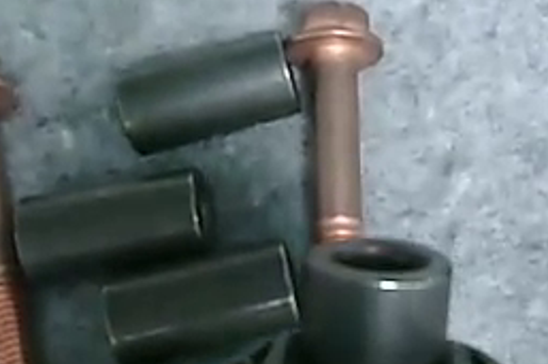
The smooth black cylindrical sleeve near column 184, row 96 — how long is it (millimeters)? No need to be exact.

It's 34 mm long.

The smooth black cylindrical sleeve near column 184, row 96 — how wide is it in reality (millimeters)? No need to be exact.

Just about 18 mm.

